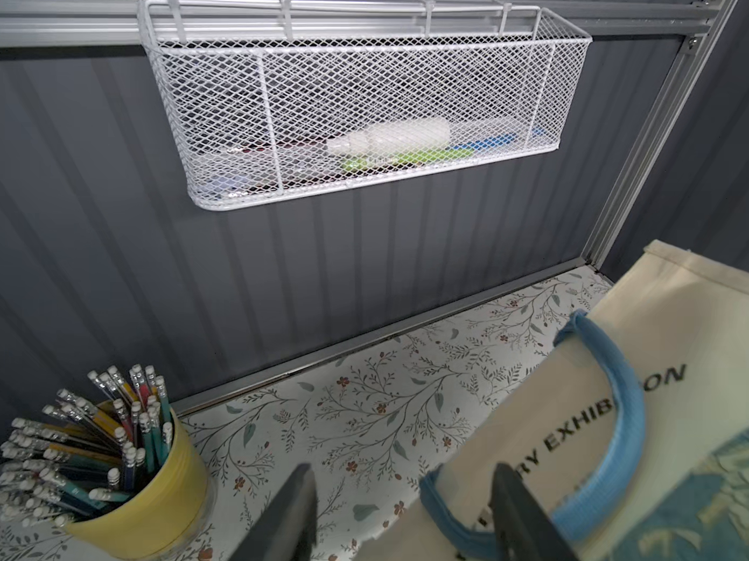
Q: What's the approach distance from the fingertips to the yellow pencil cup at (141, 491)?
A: 14.0 cm
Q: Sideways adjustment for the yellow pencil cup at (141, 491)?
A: 22.6 cm left
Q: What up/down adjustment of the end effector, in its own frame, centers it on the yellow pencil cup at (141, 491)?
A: 21.2 cm down
